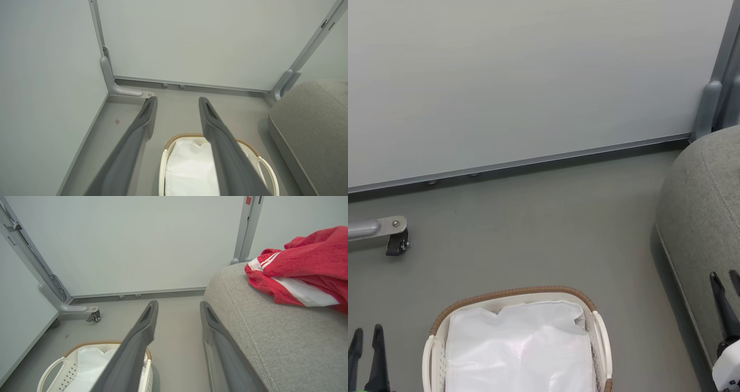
viewer distance to the clothing at (301, 269) ... 196 millimetres
the point at (127, 206) camera distance ... 516 millimetres
the seat at (271, 337) depth estimate ... 202 millimetres
the point at (296, 299) depth value ... 214 millimetres
